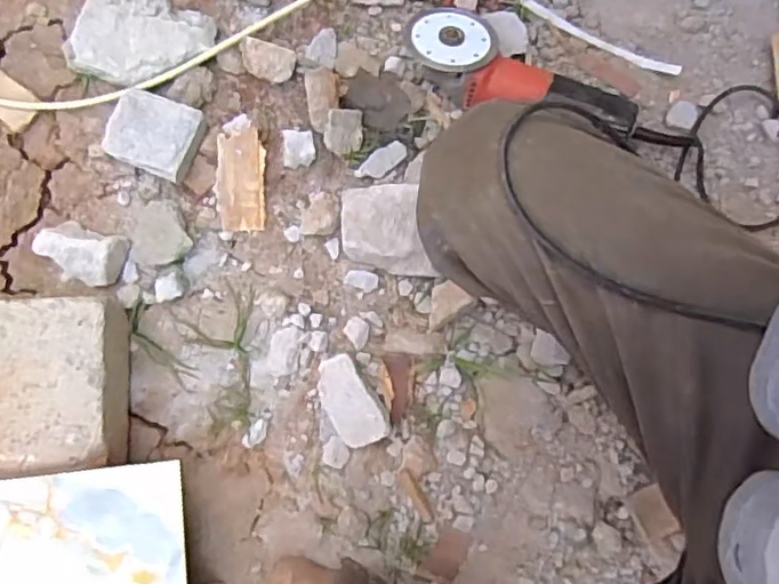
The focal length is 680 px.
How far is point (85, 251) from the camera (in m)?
0.773
